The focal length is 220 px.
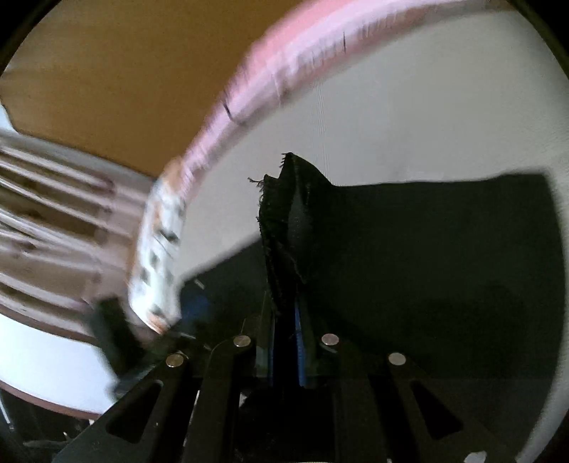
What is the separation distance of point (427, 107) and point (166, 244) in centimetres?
71.8

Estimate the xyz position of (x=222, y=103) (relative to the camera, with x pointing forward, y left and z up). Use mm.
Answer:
(431, 139, 326)

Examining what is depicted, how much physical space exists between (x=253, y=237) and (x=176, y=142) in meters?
0.678

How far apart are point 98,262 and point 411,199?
1.319 m

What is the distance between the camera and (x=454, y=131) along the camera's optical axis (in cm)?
13.7

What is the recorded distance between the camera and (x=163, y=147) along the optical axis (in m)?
0.763

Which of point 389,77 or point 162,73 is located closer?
point 389,77

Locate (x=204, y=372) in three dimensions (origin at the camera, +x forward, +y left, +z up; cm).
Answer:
(6.3, 2.7, -4.5)

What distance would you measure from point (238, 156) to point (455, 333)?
492 millimetres

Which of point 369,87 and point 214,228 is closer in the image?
point 369,87

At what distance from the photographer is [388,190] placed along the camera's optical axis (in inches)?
7.28

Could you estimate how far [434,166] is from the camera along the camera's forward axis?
0.501ft

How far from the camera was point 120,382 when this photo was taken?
0.147 m

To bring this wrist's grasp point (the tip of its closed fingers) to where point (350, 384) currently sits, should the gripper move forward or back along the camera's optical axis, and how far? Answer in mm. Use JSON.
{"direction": "back", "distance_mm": 72}

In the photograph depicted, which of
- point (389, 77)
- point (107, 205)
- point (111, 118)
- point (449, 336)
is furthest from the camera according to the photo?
point (107, 205)

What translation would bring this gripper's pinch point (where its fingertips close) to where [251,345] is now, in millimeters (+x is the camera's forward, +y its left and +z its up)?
(-49, 13, -4)

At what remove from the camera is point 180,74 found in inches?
17.08

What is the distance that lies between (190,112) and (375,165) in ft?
2.167

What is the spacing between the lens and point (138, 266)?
79.7cm

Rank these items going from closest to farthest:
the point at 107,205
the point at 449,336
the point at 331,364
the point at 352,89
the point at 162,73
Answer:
the point at 331,364, the point at 449,336, the point at 352,89, the point at 162,73, the point at 107,205

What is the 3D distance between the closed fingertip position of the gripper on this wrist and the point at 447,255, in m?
0.131

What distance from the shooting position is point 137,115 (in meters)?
0.561

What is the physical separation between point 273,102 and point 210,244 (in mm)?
321

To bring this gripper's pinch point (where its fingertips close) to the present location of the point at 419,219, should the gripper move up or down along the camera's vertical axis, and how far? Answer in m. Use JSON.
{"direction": "up", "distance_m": 0.055}

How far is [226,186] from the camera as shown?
0.472 m

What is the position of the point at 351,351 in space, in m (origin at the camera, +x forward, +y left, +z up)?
(0.074, -0.026, -0.042)
